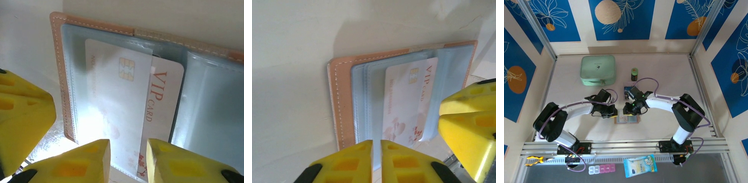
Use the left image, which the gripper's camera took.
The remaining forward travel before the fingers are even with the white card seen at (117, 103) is 25 millimetres.
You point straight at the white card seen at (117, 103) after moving 7 millimetres left and 9 millimetres up.
